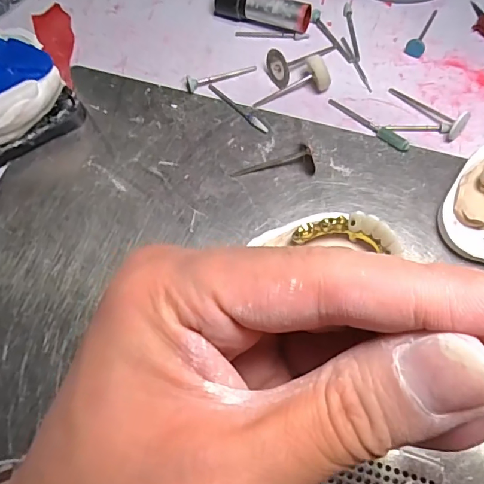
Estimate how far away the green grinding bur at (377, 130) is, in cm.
24.6
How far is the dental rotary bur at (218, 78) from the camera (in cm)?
26.2
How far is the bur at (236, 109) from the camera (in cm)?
25.3
